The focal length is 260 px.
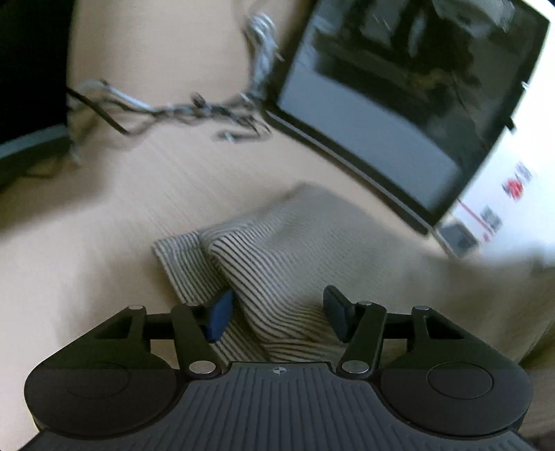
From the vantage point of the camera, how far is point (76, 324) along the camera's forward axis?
0.394 ft

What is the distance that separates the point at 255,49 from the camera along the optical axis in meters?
0.403

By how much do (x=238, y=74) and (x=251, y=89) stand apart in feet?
0.143

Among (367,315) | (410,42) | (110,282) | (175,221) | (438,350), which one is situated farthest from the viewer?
(410,42)

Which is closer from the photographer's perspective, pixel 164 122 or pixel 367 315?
pixel 367 315

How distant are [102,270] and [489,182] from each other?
0.597 meters

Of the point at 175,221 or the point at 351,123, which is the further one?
the point at 351,123

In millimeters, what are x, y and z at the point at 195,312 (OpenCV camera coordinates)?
(-35, 34, 97)

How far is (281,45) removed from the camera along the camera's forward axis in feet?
1.354

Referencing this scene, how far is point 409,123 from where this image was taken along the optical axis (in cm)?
32.9

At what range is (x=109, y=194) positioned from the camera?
210 mm

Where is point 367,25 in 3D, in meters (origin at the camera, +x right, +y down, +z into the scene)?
(0.133, -0.316, 0.297)

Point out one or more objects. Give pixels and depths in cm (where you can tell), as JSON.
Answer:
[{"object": "striped black-and-white garment", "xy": [277, 250]}, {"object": "dark monitor", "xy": [398, 104], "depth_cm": 33.1}, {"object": "wooden desk", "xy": [103, 243], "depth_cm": 17.3}]

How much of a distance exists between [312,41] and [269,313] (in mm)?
449

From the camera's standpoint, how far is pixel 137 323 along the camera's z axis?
79 millimetres

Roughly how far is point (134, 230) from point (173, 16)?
1.020 feet

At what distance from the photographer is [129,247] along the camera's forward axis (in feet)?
0.592

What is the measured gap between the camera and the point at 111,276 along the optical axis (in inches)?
6.18
